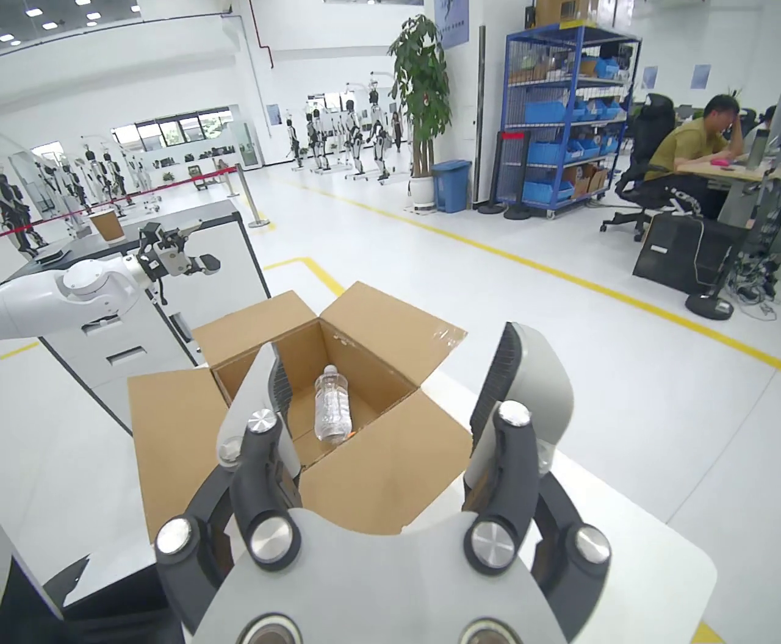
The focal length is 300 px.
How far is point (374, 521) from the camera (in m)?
0.305
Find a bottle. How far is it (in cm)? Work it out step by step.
Pixel: (331, 408)
Opposite edges: (315, 404), (349, 404)
Apparent span = 349 - 315 = 34 px
Physical span ≈ 6.4 cm
Depth = focal length · physical span / apparent span = 300 · 6.4 / 34 = 56.5 cm
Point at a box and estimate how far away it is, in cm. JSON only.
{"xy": [367, 469], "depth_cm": 34.4}
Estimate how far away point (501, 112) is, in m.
3.094
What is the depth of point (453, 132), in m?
3.296
